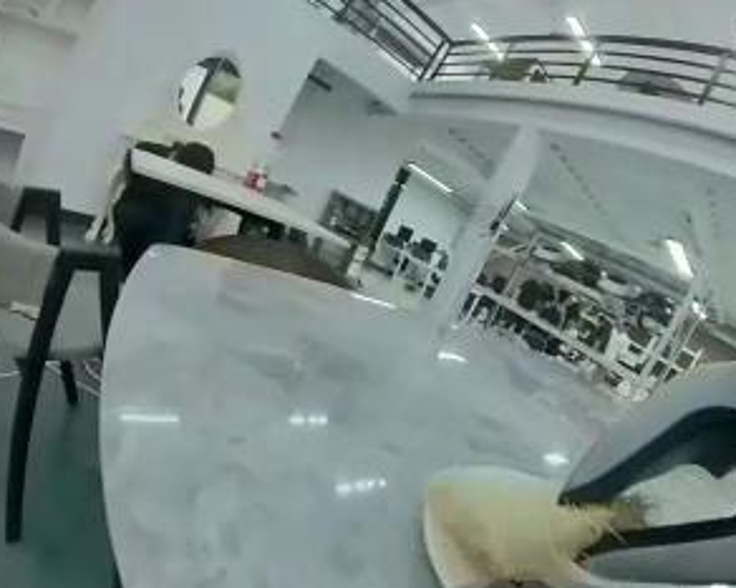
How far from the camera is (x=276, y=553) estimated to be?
122mm

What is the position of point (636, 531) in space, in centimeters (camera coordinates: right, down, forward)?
(9.9, 9.1, 10.2)

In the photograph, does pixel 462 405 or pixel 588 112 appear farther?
pixel 588 112

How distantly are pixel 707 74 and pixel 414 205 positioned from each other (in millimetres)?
3888

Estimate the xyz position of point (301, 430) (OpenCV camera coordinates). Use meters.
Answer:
(-0.040, 0.073, 0.210)

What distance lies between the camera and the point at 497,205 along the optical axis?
355.3 centimetres

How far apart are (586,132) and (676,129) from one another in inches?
31.21

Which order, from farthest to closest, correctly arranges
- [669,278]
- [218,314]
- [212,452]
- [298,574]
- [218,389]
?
[669,278] → [218,314] → [218,389] → [212,452] → [298,574]

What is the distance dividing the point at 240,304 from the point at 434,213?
5.356 metres

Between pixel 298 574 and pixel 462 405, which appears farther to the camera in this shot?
pixel 462 405

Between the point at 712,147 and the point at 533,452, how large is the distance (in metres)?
3.030

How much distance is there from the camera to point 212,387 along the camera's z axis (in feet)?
0.724

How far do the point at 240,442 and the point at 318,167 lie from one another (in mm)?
5885

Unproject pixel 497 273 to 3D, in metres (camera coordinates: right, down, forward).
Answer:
(1.251, -0.235, 3.685)

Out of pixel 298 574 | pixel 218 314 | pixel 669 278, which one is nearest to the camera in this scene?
pixel 298 574

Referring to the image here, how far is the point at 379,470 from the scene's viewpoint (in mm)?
194

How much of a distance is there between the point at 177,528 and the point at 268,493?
4.2 cm

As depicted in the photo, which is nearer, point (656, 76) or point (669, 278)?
point (669, 278)

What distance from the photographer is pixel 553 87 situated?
10.598 feet

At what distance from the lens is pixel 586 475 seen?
12.3 centimetres

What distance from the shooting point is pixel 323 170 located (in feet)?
18.883

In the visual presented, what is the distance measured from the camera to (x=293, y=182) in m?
5.658

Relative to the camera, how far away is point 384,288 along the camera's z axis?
5.809m
